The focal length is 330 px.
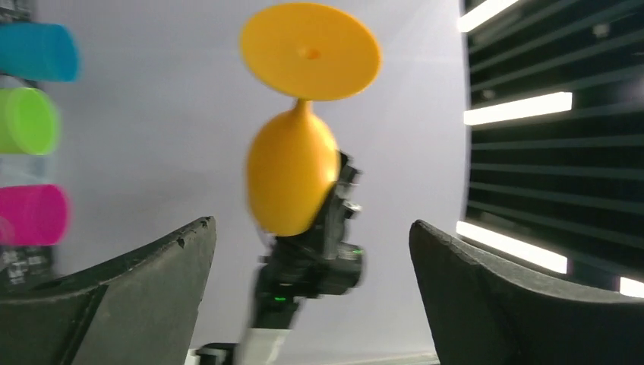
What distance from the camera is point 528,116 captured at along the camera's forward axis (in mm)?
2124

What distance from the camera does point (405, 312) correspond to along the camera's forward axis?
0.845m

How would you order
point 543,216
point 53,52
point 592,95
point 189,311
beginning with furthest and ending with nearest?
point 543,216 > point 592,95 > point 53,52 > point 189,311

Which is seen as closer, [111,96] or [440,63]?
[111,96]

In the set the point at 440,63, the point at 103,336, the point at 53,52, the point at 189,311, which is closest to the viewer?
the point at 103,336

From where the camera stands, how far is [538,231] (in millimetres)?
2008

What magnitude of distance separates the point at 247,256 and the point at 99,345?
74.1 centimetres

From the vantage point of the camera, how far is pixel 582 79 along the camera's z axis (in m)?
1.823

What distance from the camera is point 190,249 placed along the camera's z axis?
0.398 feet

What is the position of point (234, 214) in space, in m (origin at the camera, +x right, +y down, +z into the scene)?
(-0.193, 0.069, 0.777)

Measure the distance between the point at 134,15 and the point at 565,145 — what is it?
7.153 feet

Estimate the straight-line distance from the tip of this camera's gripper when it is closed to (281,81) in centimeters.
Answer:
7.0

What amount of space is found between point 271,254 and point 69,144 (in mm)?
609

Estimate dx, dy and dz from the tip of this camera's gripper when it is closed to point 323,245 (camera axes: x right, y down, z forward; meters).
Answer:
(0.009, 0.040, 0.163)

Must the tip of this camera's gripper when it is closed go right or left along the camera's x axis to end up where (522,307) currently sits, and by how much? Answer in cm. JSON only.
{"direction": "right", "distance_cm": 4.6}

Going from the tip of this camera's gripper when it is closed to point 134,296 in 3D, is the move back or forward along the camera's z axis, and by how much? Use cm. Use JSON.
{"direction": "back", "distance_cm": 6.5}

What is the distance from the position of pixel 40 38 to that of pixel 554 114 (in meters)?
2.368

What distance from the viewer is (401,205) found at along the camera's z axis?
805 mm

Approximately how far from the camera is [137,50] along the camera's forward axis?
718 millimetres

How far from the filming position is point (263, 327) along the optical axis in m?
0.434

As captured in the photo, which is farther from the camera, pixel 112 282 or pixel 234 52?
pixel 234 52

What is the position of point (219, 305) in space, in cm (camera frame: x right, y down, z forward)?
(-23.4, 28.9, 79.1)

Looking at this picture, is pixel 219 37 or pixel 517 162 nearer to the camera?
pixel 219 37

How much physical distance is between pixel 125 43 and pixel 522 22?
8.364 feet

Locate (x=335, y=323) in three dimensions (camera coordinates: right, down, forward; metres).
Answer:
(0.049, 0.347, 0.826)

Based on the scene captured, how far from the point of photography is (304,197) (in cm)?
25.1

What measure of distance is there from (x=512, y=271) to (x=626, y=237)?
2.048m
